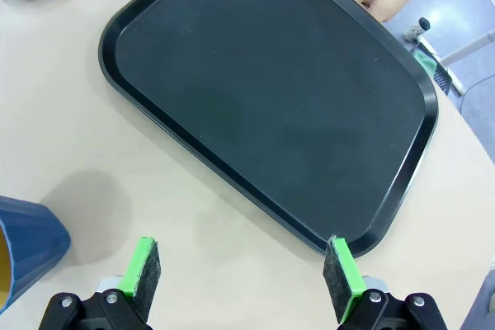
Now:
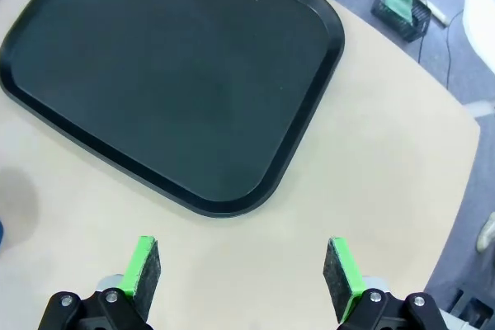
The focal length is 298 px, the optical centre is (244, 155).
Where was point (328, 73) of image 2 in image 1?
[425, 139]
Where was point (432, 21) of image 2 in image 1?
[451, 88]
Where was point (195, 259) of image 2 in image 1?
[300, 297]
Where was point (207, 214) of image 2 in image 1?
[325, 255]
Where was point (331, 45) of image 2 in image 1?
[427, 114]
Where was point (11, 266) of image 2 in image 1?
[73, 287]
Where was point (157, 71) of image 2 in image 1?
[294, 105]
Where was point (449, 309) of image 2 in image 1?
out of view
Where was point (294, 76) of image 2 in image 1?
[402, 137]
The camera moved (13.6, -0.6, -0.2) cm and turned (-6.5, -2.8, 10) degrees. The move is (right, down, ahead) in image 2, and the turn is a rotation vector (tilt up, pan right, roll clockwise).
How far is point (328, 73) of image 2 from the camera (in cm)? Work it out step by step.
Same point in image 1: (425, 139)
Lens distortion: too large to triangulate
Depth by eye ≈ 30.0 cm
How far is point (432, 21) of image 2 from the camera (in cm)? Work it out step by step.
Same point in image 1: (451, 88)
Lens distortion: too large to triangulate
Depth by eye ≈ 136.5 cm
